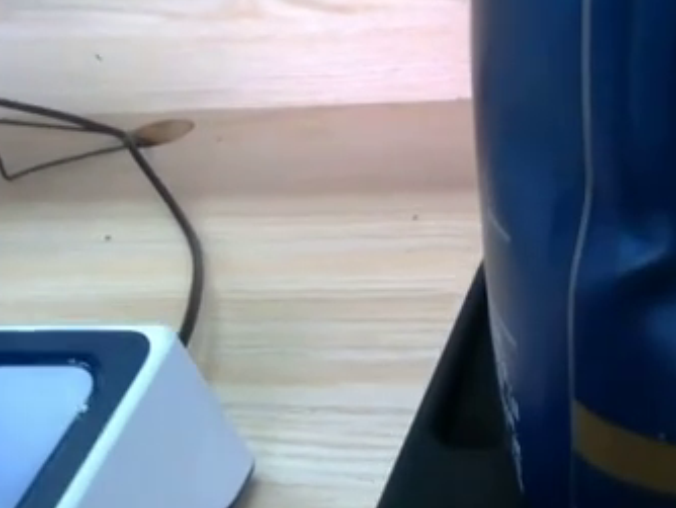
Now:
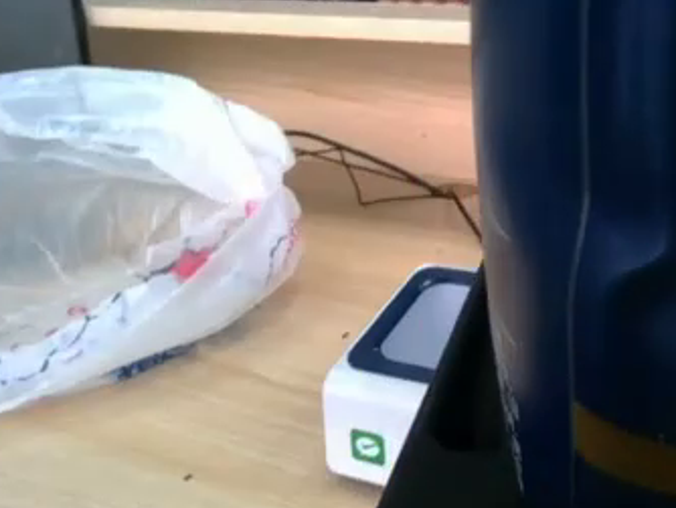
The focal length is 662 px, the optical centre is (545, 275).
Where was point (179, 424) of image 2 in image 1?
out of view
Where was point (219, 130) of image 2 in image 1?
out of view
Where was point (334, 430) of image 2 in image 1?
out of view
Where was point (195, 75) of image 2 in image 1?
out of view
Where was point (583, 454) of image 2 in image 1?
on the gripper
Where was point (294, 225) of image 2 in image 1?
out of view
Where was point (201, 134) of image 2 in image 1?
out of view
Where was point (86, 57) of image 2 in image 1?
out of view
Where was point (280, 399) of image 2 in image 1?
out of view
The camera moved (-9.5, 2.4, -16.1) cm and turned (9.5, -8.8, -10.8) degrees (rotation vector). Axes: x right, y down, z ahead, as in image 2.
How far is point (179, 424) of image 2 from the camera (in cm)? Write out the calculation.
In image 1: out of view, so can't triangulate
Depth ≈ 37.8 cm
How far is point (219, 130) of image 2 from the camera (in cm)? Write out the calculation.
In image 1: out of view, so can't triangulate
Depth ≈ 51.1 cm
